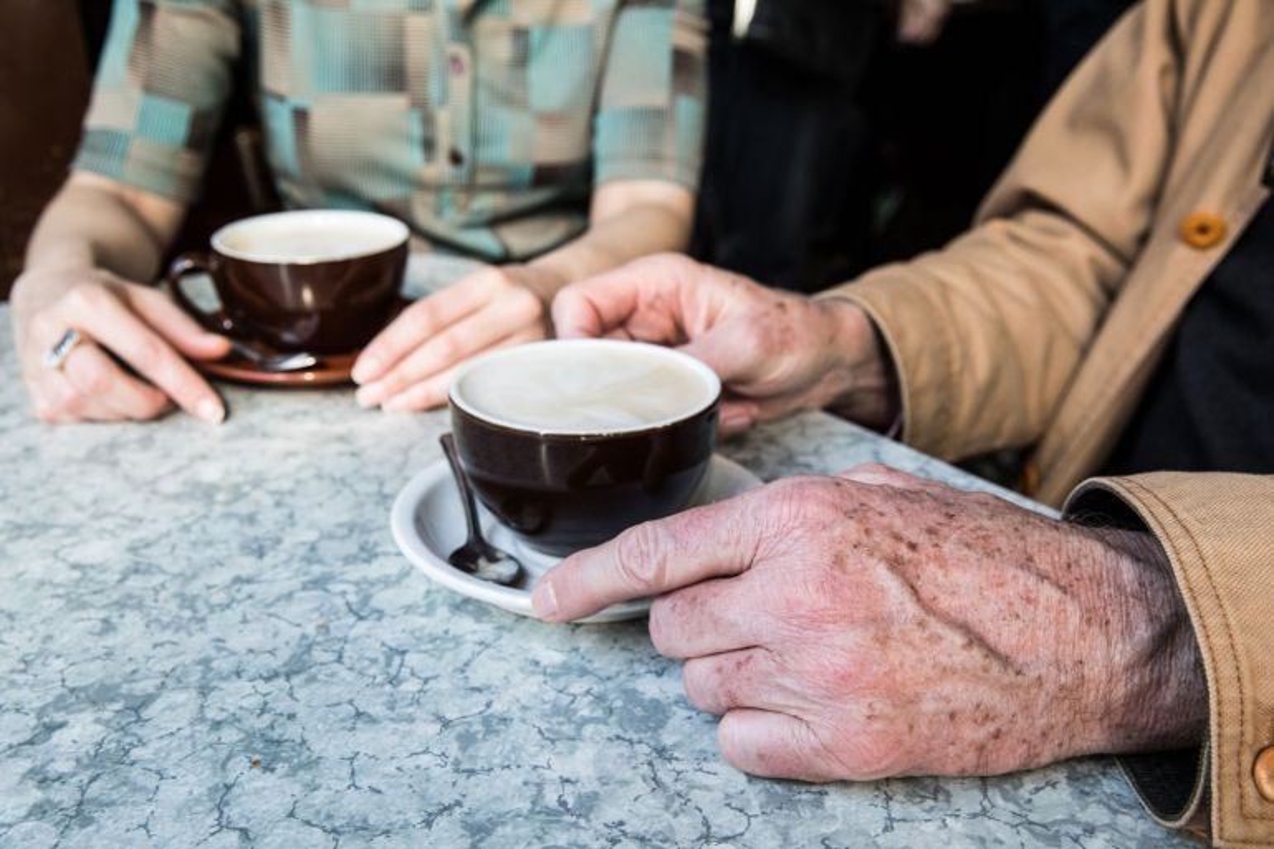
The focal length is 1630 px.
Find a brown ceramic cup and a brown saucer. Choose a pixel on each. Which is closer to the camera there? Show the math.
Brown ceramic cup: pixel (583, 446), depth ≈ 62.3 cm
Brown saucer: pixel (290, 378), depth ≈ 85.1 cm
Comparison: 62.3 < 85.1
Closer: brown ceramic cup
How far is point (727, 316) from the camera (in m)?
0.858
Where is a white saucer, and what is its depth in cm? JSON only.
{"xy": [445, 530], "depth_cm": 69.6}
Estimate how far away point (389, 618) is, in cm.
65.2
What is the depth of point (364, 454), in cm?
79.2
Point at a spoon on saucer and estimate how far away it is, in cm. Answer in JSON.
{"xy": [477, 545], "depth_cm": 67.7}
